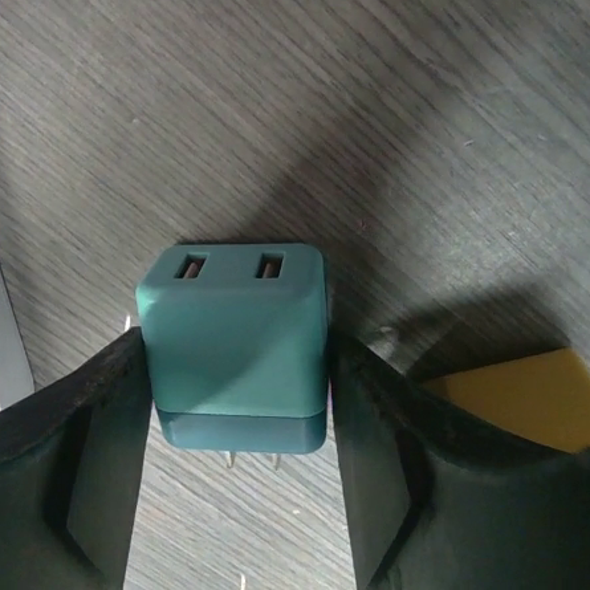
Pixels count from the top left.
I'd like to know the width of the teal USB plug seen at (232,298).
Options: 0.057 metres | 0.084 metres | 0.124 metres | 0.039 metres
0.039 metres
